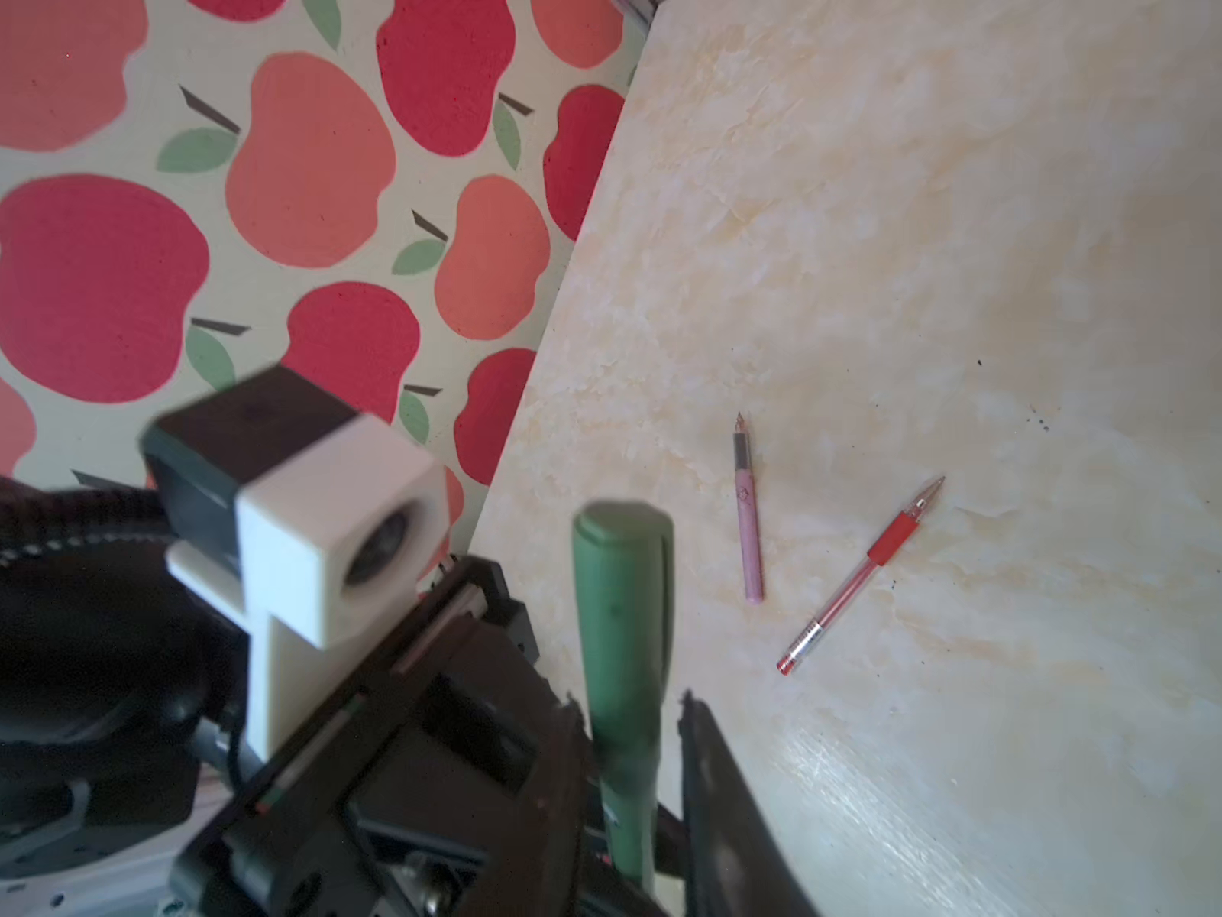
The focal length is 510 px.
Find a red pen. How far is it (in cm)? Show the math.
Position in the image: (910, 513)
Endpoints: (779, 671), (944, 478)
Span in pixels = √((944 − 779)² + (671 − 478)²) = 254 px
Real span ≈ 13.8 cm
Distance = focal length × real span / span in pixels = 510 × 13.8 / 254 = 27.7 cm
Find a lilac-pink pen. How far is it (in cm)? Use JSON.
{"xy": [742, 441], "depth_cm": 36.6}
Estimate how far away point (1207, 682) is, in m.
0.19
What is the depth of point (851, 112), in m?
0.37
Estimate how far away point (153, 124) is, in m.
0.44
